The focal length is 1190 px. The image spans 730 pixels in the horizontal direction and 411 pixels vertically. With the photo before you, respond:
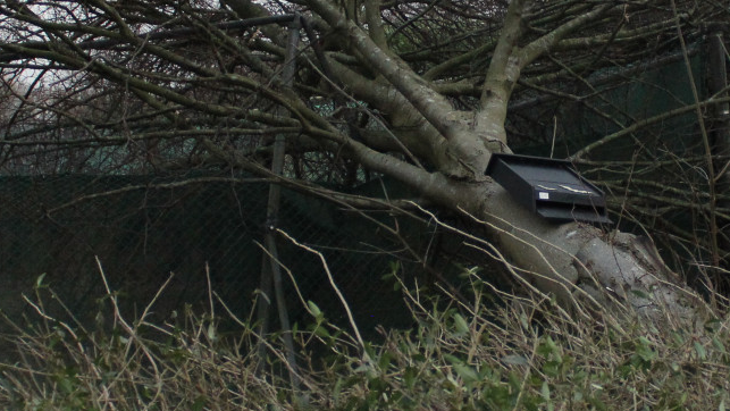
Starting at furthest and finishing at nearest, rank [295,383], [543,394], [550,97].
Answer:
1. [550,97]
2. [295,383]
3. [543,394]

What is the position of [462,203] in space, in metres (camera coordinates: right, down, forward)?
(0.53, -0.01, 6.38)

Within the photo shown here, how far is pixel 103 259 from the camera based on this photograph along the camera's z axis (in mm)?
6533

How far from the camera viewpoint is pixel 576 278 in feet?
18.2

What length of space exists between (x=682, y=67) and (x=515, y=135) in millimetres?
1534

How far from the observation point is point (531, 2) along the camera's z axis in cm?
771

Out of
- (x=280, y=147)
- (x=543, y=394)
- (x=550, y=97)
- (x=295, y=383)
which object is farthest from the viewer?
(x=550, y=97)

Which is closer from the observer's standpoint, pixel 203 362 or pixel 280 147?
pixel 203 362

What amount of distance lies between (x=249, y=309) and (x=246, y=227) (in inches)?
17.5

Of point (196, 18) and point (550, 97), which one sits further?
point (550, 97)

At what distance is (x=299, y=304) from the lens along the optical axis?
642cm

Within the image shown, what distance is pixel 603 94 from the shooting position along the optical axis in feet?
24.7

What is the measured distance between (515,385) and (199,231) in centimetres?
380

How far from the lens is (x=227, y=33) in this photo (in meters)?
7.12

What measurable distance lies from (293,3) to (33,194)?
7.10 ft

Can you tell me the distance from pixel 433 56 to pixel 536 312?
3.55m

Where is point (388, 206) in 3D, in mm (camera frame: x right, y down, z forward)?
(118, 2, 5691)

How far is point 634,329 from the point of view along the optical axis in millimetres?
3976

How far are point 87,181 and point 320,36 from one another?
1717 millimetres

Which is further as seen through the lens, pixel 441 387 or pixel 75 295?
pixel 75 295

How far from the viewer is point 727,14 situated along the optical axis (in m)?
7.25

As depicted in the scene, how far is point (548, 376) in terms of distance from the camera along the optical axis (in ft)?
10.7

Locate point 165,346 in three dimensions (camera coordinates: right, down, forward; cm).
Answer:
(-57, 41, 354)
